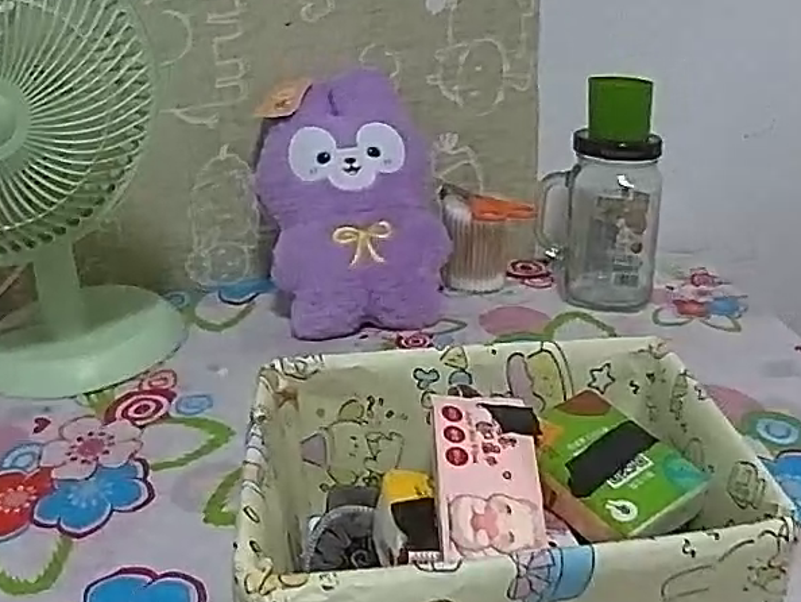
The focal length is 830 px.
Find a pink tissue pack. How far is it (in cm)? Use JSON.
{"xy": [486, 490], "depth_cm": 30.3}
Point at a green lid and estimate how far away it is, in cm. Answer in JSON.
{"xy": [622, 110], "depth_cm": 59.5}
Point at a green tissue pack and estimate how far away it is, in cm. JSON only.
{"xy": [625, 486], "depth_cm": 31.1}
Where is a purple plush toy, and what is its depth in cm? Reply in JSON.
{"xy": [355, 220], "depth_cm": 60.9}
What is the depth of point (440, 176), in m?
0.73
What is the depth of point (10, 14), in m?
0.41
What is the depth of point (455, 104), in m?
0.70
